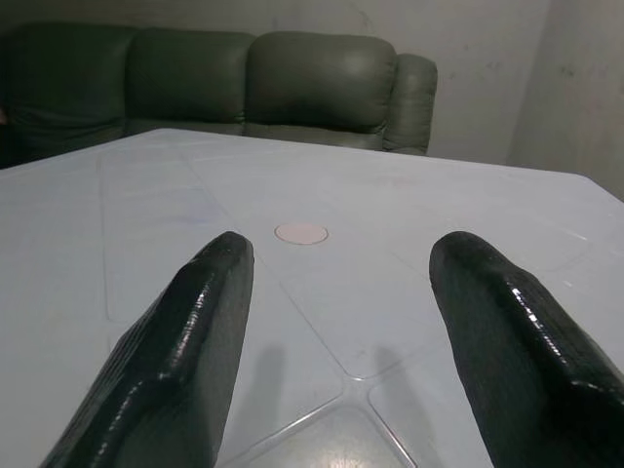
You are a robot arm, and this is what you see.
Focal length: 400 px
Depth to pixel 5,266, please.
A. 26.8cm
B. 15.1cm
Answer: A. 26.8cm
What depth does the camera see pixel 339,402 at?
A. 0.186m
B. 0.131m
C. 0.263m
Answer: A. 0.186m
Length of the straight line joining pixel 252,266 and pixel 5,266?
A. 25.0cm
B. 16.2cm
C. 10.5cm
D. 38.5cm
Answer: A. 25.0cm
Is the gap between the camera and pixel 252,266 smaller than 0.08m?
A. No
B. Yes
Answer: A. No
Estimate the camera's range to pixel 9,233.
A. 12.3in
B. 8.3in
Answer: A. 12.3in
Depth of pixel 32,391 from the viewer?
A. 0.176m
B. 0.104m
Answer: A. 0.176m
